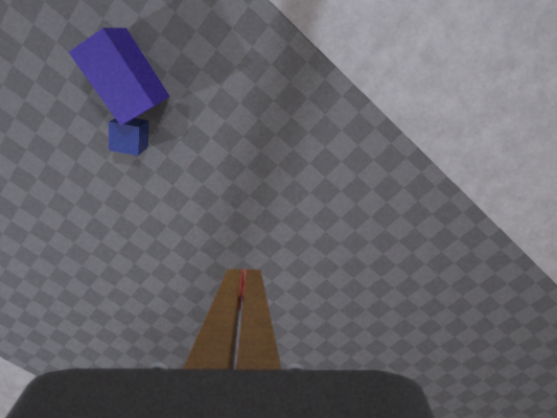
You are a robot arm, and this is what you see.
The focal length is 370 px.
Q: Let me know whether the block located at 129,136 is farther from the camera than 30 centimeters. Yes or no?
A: Yes.
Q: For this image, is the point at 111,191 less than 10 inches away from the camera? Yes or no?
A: No.
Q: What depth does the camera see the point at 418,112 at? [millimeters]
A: 1285 millimeters.
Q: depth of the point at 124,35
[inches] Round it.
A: 16 inches.
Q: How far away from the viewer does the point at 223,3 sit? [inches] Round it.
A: 16 inches.
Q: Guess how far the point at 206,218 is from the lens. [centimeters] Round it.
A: 51 centimeters.
